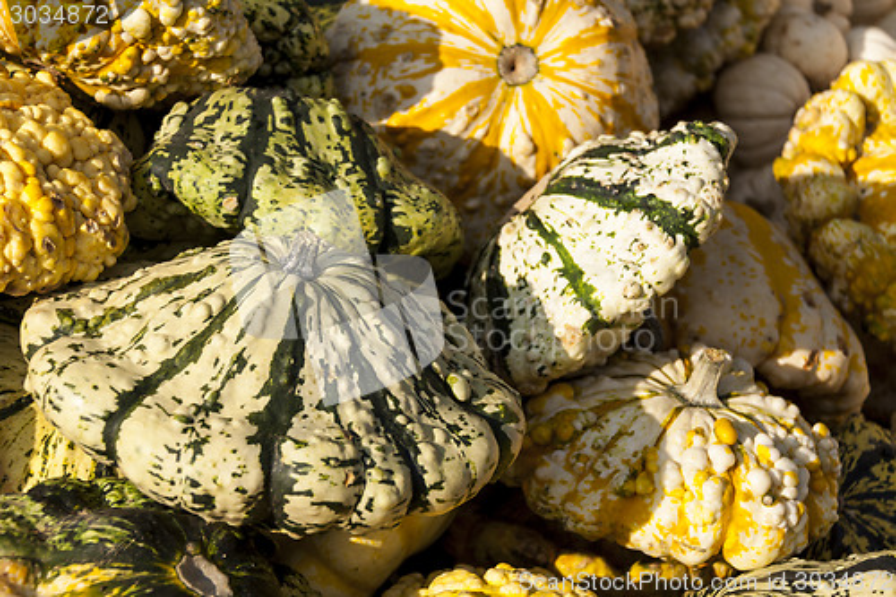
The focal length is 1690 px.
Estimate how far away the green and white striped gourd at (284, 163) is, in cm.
48.9
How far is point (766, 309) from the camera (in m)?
0.551
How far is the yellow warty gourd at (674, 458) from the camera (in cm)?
49.3
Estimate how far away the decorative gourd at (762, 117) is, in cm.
67.8
